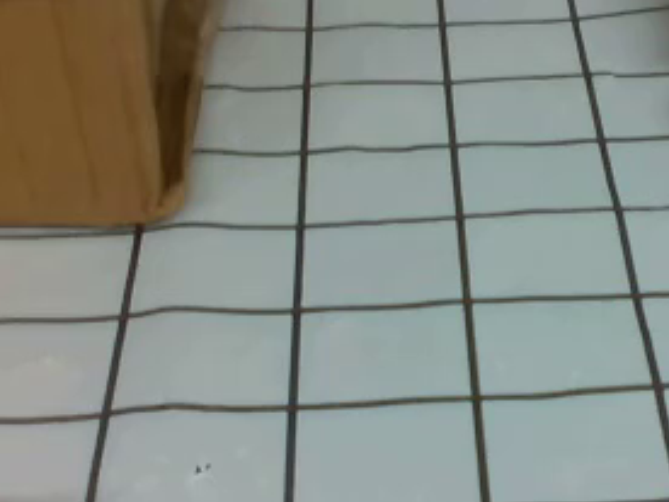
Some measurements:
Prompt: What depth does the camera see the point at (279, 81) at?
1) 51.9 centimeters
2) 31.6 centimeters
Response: 1

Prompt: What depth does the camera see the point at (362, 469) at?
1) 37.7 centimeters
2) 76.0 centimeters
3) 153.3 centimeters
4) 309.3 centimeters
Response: 1

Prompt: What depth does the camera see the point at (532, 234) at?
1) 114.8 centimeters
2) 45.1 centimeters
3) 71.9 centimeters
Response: 2

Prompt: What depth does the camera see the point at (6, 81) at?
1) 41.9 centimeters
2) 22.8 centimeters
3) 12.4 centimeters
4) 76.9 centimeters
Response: 1

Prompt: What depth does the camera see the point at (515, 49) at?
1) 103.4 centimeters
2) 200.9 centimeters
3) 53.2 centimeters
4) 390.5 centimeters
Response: 3

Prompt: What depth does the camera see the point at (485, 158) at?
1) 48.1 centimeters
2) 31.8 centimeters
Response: 1

